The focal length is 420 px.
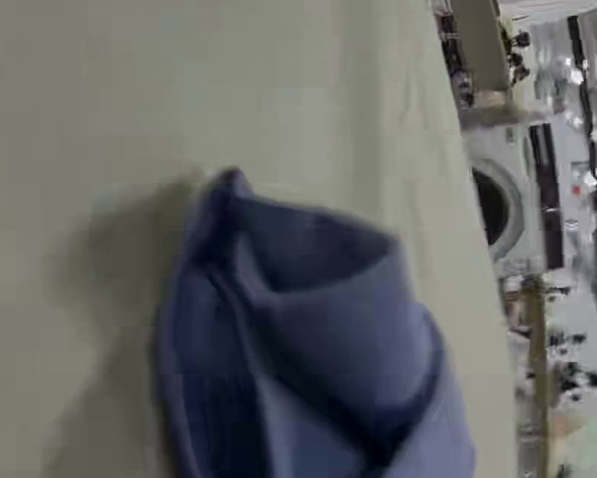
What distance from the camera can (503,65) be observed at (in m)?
1.264

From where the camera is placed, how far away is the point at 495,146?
51.71 inches

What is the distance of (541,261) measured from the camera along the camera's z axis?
4.611 ft

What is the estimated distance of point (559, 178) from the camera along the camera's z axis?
1.274m

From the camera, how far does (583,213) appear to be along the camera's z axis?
705.7 centimetres

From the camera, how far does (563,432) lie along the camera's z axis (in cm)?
222.6

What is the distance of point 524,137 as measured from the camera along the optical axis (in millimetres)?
1258

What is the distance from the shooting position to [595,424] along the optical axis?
4235mm

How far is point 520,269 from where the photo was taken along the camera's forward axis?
4.758 feet
